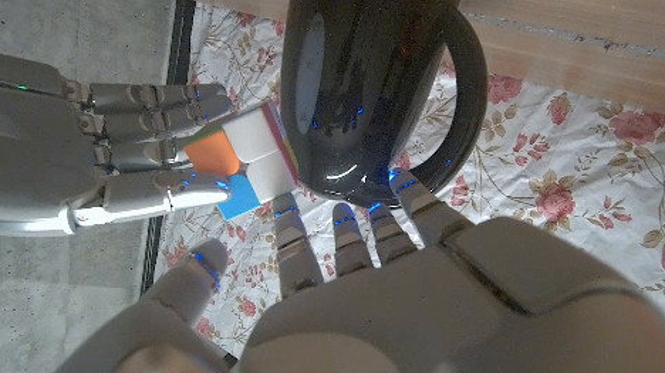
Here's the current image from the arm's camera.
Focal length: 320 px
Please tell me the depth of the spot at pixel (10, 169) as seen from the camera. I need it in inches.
The camera is 5.8 in from the spot at pixel (10, 169).
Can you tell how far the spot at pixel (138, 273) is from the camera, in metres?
1.045 m from the camera.
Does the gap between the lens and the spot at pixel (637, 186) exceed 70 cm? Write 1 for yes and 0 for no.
0
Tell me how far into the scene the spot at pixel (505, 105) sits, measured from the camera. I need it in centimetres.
Approximately 55.8 cm.
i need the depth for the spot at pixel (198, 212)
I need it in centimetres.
The depth is 89.9 cm.
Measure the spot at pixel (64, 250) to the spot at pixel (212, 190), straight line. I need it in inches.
The distance is about 35.1 in.
